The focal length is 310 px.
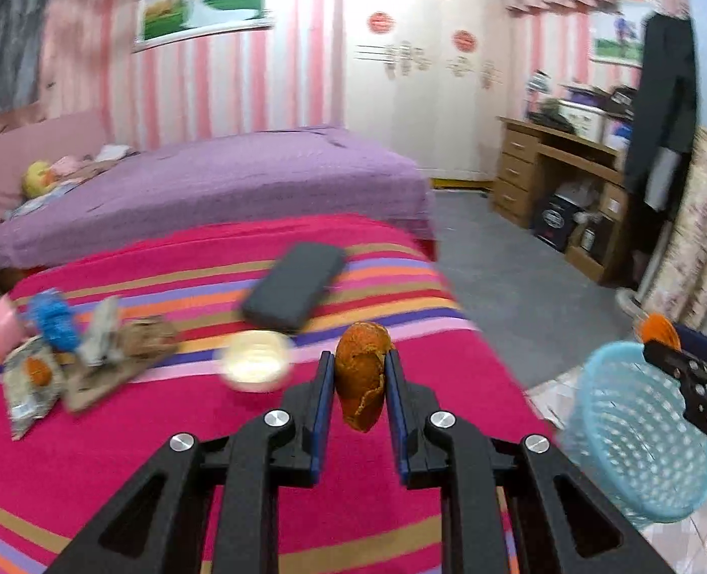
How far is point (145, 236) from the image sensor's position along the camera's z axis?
872 millimetres

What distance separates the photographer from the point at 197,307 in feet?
1.048

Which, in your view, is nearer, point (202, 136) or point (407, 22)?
point (407, 22)

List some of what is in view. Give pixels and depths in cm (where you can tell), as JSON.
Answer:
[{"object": "white cup", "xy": [256, 360], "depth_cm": 25.1}, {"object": "striped cover", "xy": [106, 467]}]

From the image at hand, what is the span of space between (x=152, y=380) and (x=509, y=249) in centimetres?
177.9

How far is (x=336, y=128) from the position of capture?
2.198 m

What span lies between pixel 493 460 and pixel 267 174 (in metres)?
1.032

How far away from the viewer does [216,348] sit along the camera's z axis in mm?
274

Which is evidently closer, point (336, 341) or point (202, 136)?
point (336, 341)

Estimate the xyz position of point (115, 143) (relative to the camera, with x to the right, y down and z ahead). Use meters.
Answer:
(-2.273, -1.359, 2.082)

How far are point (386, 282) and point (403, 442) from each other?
0.301m

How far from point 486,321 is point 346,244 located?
2.821 feet

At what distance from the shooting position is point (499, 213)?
83.53 inches

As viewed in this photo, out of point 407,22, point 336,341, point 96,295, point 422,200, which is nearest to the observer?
point 336,341

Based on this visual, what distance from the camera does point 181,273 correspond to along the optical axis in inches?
14.36

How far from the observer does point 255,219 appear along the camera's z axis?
964 mm

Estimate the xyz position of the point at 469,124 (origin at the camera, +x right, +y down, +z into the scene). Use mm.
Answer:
(994, -1406, 2297)

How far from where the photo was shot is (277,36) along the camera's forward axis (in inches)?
79.75
